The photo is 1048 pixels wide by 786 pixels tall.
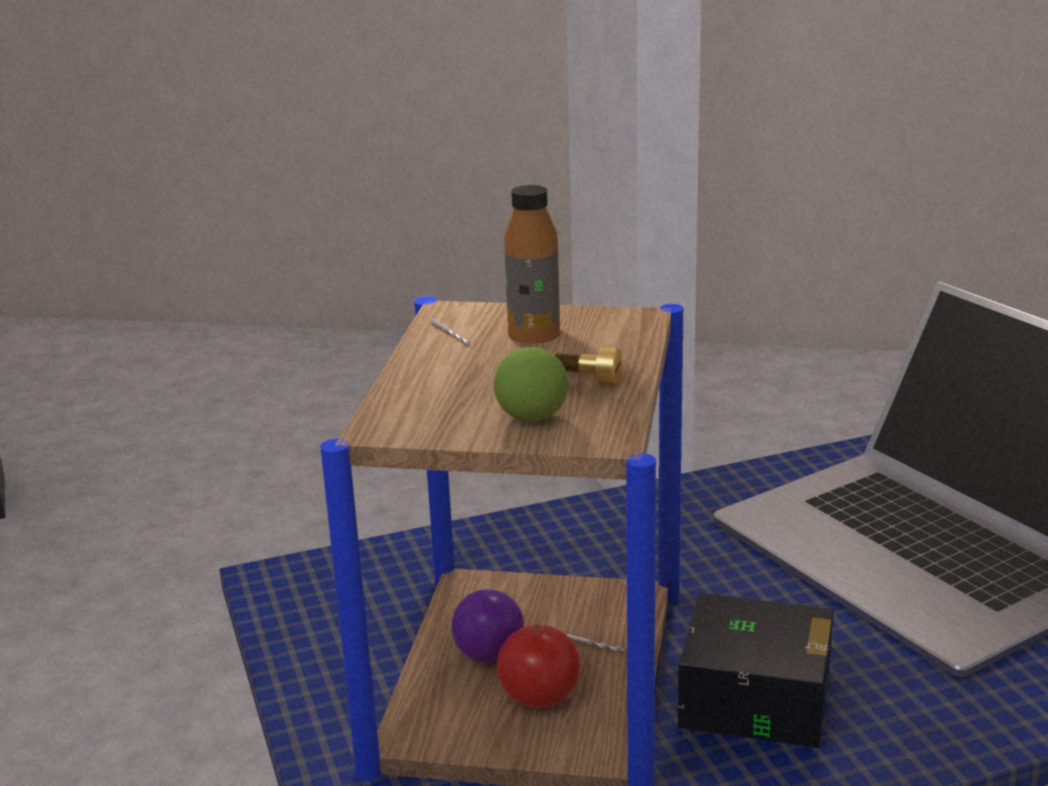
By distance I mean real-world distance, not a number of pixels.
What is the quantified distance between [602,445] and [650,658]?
17.3 centimetres

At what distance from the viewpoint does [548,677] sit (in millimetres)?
1183

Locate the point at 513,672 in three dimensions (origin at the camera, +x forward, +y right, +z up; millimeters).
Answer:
(1189, -9, -237)

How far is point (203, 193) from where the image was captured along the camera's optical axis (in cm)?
403.2

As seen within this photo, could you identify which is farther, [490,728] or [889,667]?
[889,667]

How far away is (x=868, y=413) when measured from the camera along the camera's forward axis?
3.51m

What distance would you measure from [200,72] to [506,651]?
9.927ft

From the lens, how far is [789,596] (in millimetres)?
1393

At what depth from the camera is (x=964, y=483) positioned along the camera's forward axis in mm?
1524

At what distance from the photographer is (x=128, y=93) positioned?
12.933 ft

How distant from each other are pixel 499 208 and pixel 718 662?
2.81 metres

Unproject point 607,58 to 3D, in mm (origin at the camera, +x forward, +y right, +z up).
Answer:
(2744, 163, 655)

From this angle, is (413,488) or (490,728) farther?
(413,488)

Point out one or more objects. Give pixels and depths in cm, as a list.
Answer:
- bottle [532,268]: 117.6 cm
- laptop [934,494]: 154.1 cm

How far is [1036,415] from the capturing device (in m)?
1.47

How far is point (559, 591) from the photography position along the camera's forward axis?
1.38 meters

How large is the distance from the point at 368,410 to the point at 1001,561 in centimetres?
69.9

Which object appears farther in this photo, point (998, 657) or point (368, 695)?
point (998, 657)
